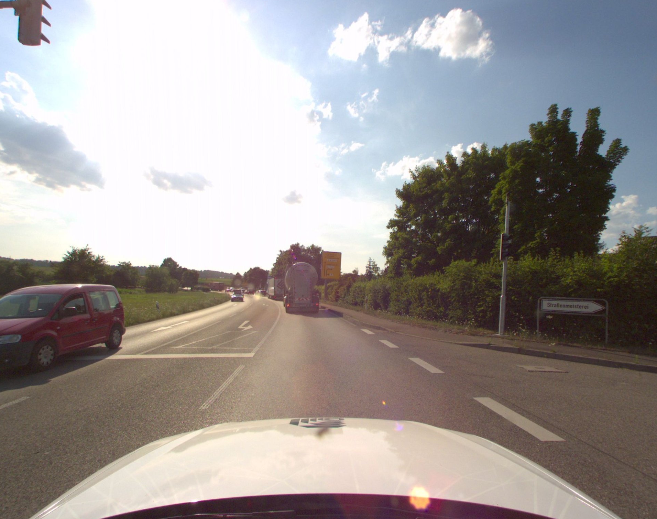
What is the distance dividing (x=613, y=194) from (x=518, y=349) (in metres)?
9.20

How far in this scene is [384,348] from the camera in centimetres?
910

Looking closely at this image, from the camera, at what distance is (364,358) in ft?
25.4

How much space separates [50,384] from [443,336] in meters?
10.5

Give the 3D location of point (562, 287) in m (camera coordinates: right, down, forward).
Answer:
(7.28, 0.91, 10.79)

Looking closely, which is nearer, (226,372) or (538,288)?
(226,372)

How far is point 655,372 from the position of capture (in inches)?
284

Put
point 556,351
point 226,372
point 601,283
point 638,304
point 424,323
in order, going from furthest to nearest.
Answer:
point 424,323, point 601,283, point 638,304, point 556,351, point 226,372

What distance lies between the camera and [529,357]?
8.37 meters

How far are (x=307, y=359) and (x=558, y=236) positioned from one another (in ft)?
39.8

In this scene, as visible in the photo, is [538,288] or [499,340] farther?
[538,288]

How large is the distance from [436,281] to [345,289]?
62.9ft

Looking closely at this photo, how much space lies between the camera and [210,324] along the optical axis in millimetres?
15986

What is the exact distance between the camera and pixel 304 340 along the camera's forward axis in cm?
1072

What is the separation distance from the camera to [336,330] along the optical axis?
13503 millimetres

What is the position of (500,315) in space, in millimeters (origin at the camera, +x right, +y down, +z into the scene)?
(5739, 1885, 11361)

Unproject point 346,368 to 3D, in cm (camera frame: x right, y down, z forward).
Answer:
(34, 218, 657)

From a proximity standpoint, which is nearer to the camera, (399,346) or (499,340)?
(399,346)

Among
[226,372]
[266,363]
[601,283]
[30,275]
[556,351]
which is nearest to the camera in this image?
[226,372]

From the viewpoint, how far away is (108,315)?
28.7 ft

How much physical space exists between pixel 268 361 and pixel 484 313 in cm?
882

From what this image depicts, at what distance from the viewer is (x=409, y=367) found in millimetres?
6810

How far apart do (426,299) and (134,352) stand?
39.7 feet
